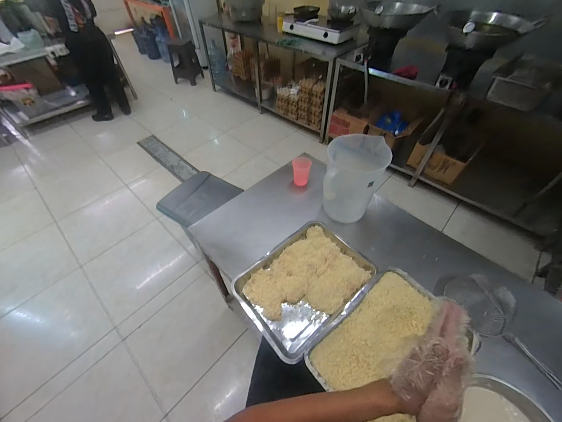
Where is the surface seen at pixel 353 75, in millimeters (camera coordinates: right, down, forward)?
(613, -1138, 1981)

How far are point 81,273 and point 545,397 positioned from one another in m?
2.299

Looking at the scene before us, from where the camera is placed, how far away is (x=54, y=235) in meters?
1.830

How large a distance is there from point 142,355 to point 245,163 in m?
1.701

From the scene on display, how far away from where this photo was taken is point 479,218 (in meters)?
1.795

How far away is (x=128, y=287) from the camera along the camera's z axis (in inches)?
63.51

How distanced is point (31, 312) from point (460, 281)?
2.309 meters

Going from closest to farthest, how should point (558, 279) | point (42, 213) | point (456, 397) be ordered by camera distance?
point (456, 397), point (558, 279), point (42, 213)

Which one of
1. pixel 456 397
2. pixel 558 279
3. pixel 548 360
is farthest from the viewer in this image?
pixel 558 279

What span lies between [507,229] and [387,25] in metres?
1.766

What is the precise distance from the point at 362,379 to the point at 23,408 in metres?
1.736

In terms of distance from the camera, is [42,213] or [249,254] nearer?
[249,254]

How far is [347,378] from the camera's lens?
0.561m

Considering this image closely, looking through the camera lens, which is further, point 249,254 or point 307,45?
point 307,45

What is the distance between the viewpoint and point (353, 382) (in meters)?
0.556

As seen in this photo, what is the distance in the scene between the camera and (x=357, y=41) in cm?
209.6

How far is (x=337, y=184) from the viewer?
87.3 cm

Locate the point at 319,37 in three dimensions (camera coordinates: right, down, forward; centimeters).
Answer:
(35.5, -159.5, 217.2)

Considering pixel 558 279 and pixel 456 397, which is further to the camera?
pixel 558 279

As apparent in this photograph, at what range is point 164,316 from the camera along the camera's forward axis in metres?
1.436

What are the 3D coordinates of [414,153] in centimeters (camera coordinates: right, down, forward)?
(119.5, -51.2, 211.3)

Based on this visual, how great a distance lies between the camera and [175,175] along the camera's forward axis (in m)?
2.354

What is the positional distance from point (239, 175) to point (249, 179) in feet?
0.438
